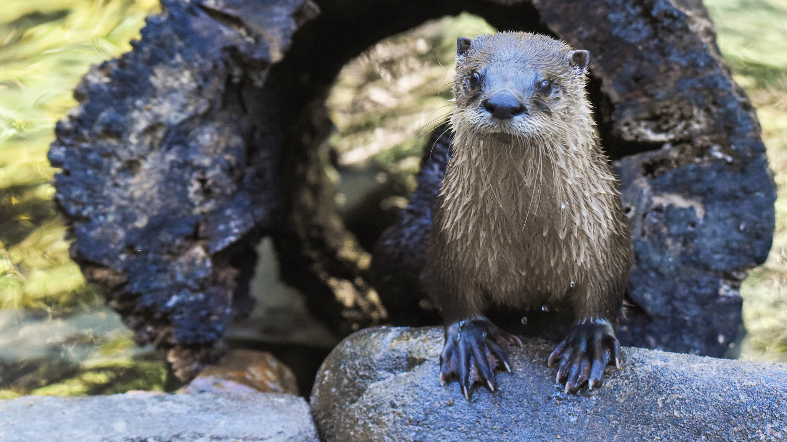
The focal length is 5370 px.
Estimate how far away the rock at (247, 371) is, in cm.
473.8
